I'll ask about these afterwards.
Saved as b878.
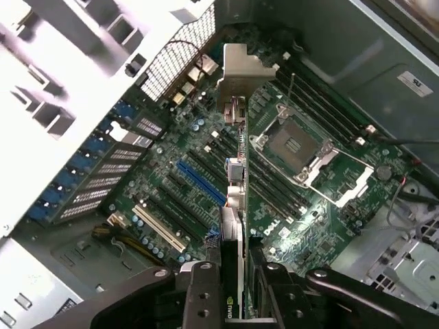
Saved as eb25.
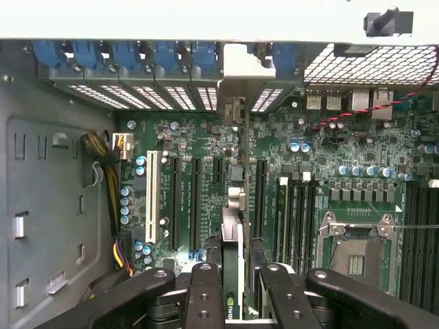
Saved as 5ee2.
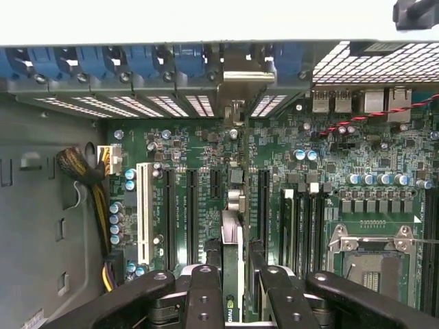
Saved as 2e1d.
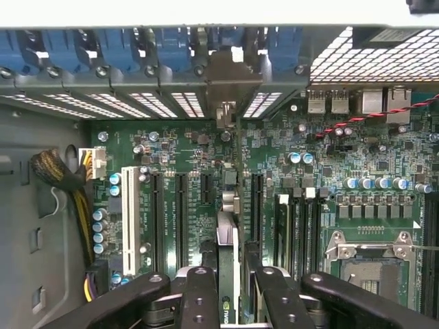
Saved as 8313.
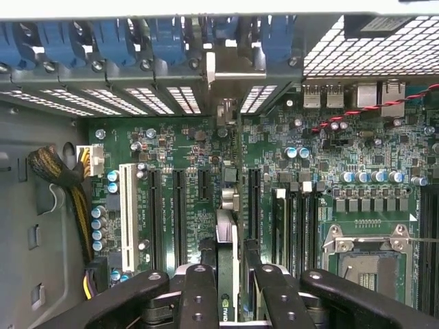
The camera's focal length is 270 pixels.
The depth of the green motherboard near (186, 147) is 22.1 cm.
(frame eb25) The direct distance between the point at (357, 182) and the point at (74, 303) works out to 26.2 cm.
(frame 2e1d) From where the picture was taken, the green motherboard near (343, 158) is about 21.9 cm away.
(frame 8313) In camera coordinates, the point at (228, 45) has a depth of 11.2 cm.
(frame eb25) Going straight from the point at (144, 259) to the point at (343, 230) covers 19.3 cm.
